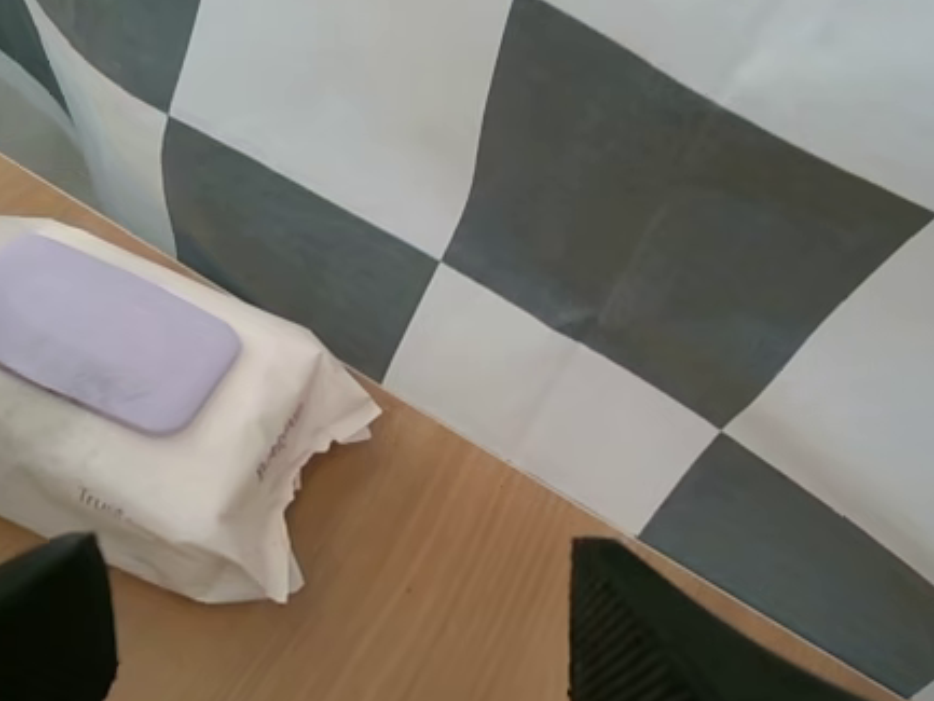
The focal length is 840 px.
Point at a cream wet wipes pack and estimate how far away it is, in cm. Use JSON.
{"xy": [186, 503], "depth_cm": 31.7}
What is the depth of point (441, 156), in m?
0.372
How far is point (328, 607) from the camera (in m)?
0.374
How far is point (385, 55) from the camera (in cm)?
35.1
